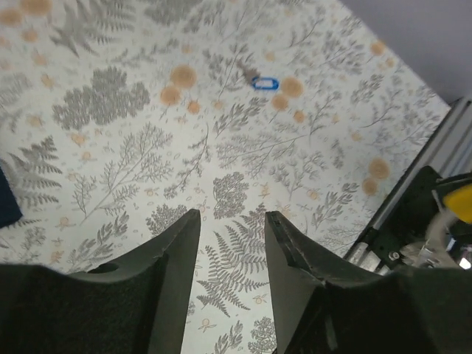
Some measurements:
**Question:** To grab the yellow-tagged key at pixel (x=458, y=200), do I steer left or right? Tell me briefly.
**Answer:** Right, that's it.

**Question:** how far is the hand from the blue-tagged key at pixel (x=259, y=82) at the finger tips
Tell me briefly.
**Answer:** Distance is 37.5 centimeters.

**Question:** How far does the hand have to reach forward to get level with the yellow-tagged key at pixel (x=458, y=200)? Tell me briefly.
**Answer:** 11.4 centimeters.

